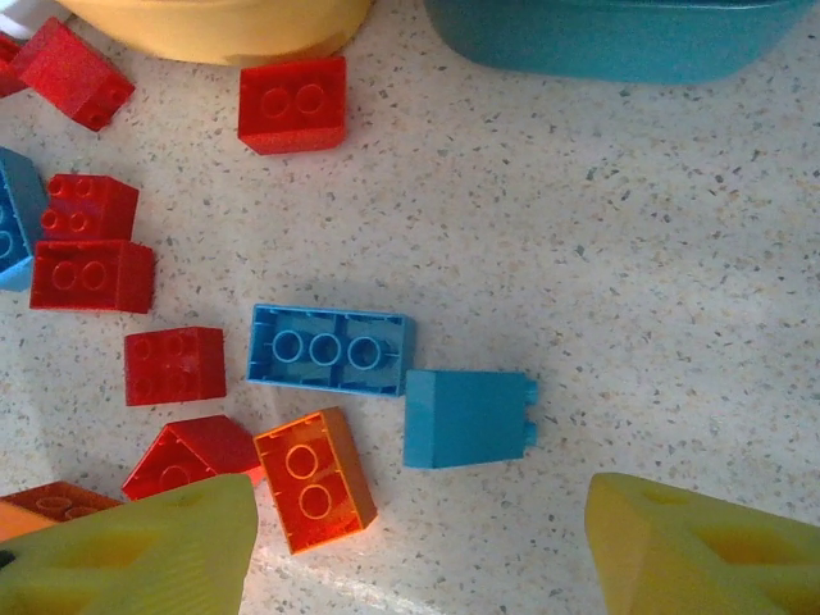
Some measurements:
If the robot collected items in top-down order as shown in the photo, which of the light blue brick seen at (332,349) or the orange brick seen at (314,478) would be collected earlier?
The light blue brick

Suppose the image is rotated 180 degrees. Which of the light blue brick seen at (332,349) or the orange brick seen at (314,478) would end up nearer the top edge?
The orange brick

